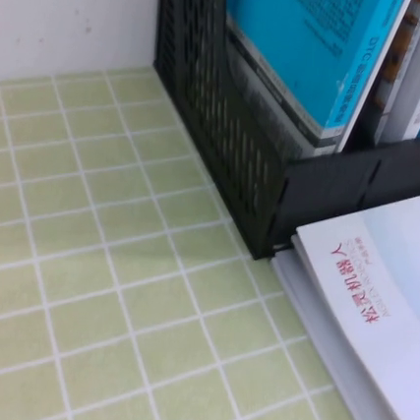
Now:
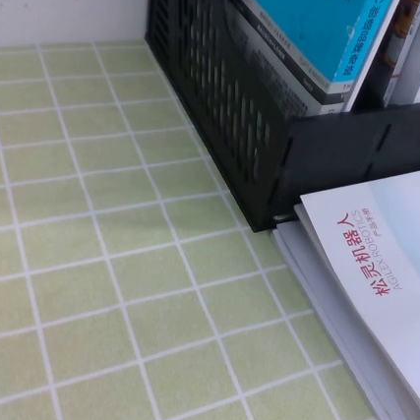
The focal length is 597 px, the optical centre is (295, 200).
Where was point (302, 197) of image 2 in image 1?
[298, 229]
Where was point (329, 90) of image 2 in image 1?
[321, 135]
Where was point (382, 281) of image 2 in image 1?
[371, 309]
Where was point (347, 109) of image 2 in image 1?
[339, 150]
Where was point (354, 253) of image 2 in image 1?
[346, 282]
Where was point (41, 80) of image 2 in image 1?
[56, 112]
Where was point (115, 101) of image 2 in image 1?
[125, 131]
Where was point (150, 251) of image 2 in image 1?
[157, 281]
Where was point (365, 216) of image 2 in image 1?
[357, 245]
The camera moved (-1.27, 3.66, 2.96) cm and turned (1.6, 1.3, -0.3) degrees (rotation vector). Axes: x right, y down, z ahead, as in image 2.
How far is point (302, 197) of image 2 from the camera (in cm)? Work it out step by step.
In image 1: (298, 229)
Lens distortion: small
With the camera's turn undone = (298, 229) rotated by (-1.6, -1.3, 0.3) degrees = (284, 246)
Disparity in y = 246 - 197 = 49 px
Pixels from centre = 246 - 200 = 46 px
Depth = (focal length · move down - pixels from centre · move ahead) / disparity = (597 · 3.66 - 46 · 2.96) / 49 = (2185.02 - 136.16) / 49 = 2048.86 / 49 = 41.8 cm
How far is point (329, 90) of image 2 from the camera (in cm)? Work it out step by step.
In image 1: (321, 135)
Lens distortion: small
With the camera's turn undone = (321, 135) rotated by (-1.6, -1.3, 0.3) degrees = (308, 152)
Disparity in y = 152 - 90 = 62 px
Pixels from centre = 152 - 200 = -48 px
Depth = (focal length · move down - pixels from centre · move ahead) / disparity = (597 · 3.66 - (-48) · 2.96) / 62 = (2185.02 - (-142.08)) / 62 = 2327.1 / 62 = 37.5 cm
